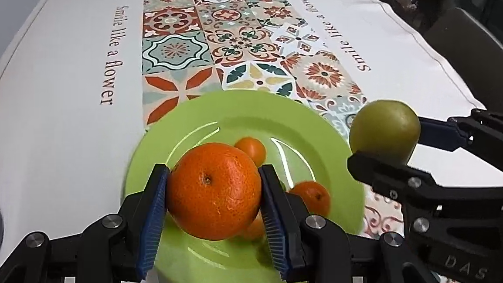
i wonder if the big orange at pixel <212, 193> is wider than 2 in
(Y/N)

N

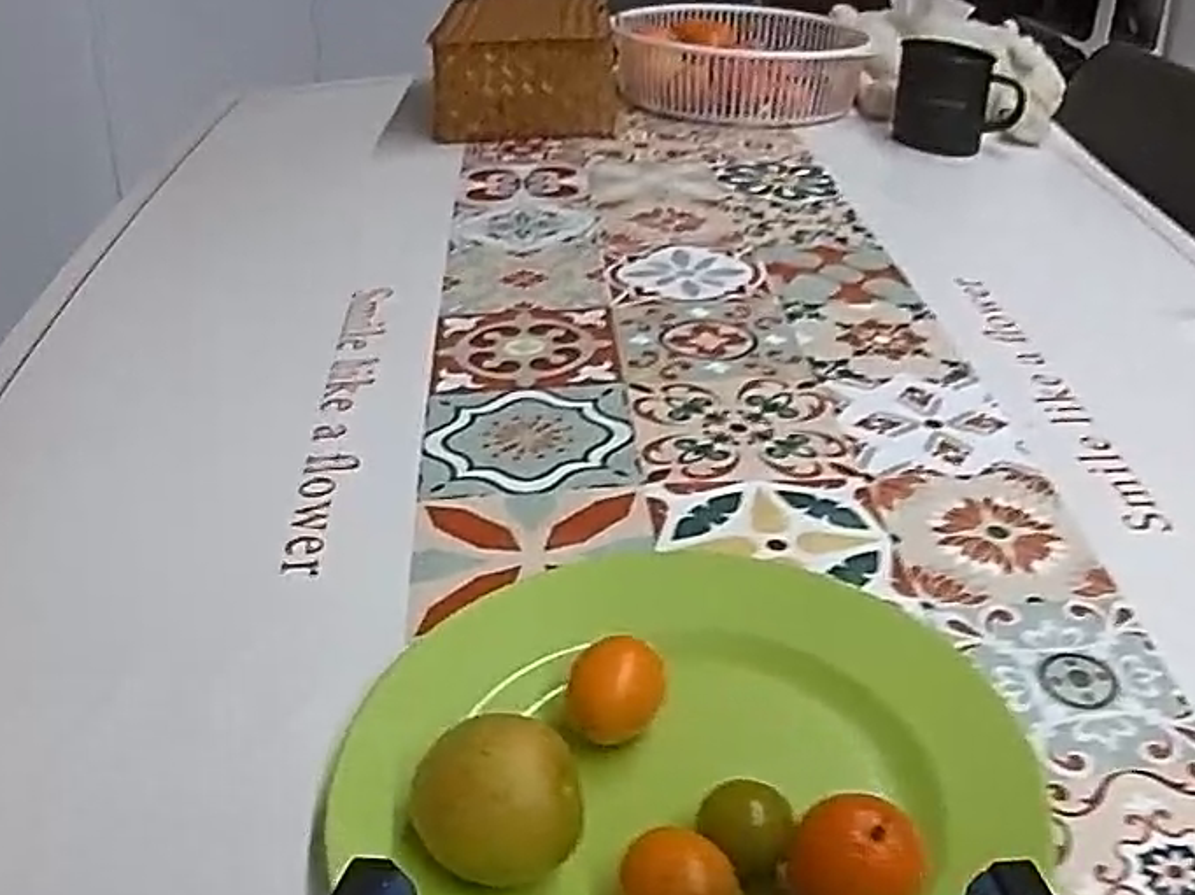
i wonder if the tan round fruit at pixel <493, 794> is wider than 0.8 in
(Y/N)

Y

